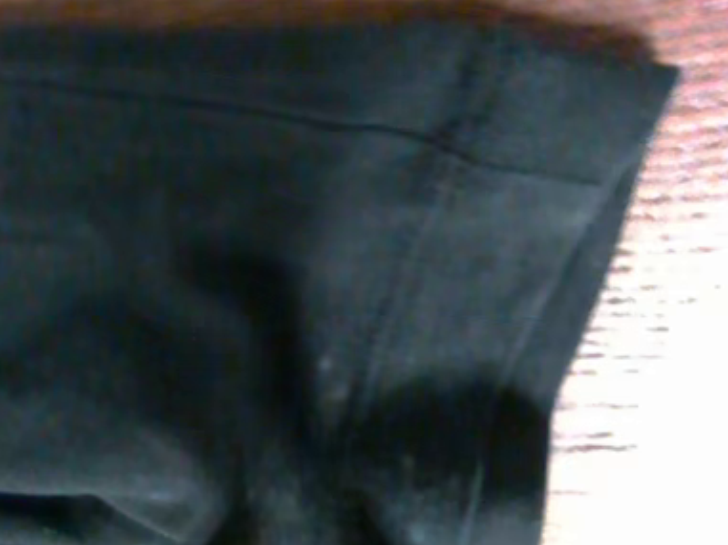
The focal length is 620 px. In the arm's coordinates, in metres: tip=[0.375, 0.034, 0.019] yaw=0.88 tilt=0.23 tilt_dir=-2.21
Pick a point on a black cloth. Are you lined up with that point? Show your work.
Black cloth: pixel (142, 289)
Where the gripper would land: (321, 435)
Offset right in the image ≈ -0.034 m
Offset up in the image ≈ 0.024 m
Image right, in the arm's axes = (cos(yaw), sin(yaw)) = (cos(0.88), sin(0.88)) = (0.637, 0.771)
Image up, in the arm's axes = (-sin(yaw), cos(yaw)) = (-0.771, 0.637)
Move = offset right × image right + offset up × image up = -0.034 × (0.637, 0.771) + 0.024 × (-0.771, 0.637) = (-0.040, -0.011) m
Goal = tip + move = (0.375, 0.034) + (-0.040, -0.011) = (0.335, 0.023) m
Distance to move = √((-0.040)² + (-0.011)²) = 0.041 m
Lined up (within 0.02 m)? 0.041 ≥ 0.02, so no
